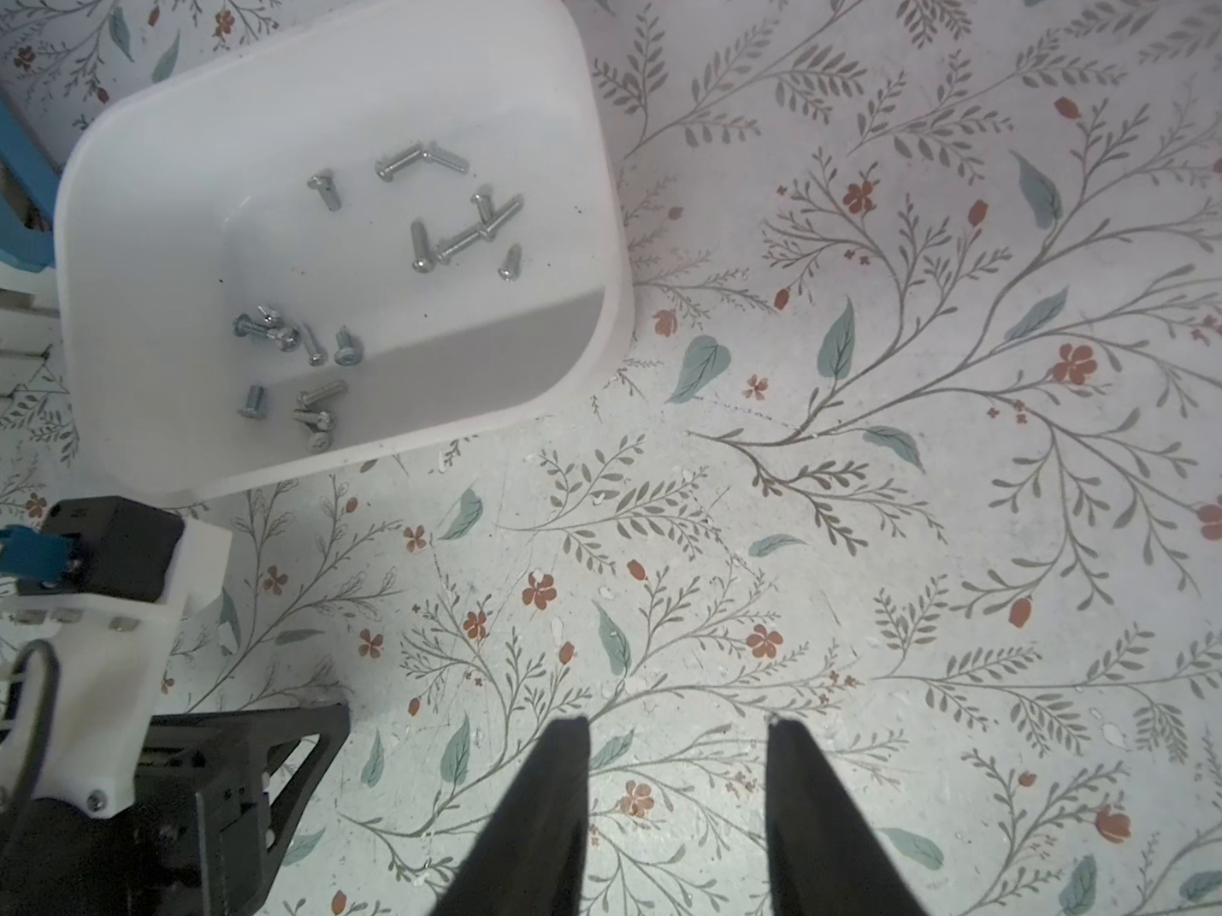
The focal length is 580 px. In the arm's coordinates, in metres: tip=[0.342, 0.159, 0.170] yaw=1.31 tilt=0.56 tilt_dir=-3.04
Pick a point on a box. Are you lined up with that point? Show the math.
Box: at (498, 359)
Going straight down, the gripper lands at: (756, 575)
Offset right in the image ≈ -0.121 m
Offset up in the image ≈ 0.091 m
Image right, in the arm's axes = (cos(yaw), sin(yaw)) = (cos(1.31), sin(1.31)) = (0.258, 0.966)
Image up, in the arm's axes = (-sin(yaw), cos(yaw)) = (-0.966, 0.258)
Move = offset right × image right + offset up × image up = -0.121 × (0.258, 0.966) + 0.091 × (-0.966, 0.258) = (-0.119, -0.093) m
Target = tip + move = (0.342, 0.159) + (-0.119, -0.093) = (0.223, 0.066) m
Distance to move = √((-0.119)² + (-0.093)²) = 0.151 m
Lined up (within 0.02 m)? 0.151 ≥ 0.02, so no
